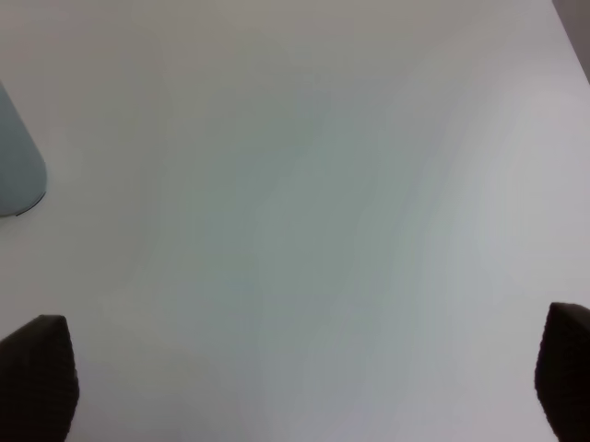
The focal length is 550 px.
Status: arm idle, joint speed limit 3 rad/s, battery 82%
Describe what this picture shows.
A mostly bare, pale surface is seen from above, with a smooth grey-blue object partly in view at the left and two dark gripper fingers at the lower corners.
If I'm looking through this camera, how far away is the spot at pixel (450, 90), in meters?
0.551
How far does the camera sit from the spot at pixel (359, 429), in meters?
0.357
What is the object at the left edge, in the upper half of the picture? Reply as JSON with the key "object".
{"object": "a smooth grey-blue object with a rounded end, partly out of view"}
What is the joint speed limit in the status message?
3 rad/s
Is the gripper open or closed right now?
Open
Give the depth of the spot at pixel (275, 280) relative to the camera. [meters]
0.420
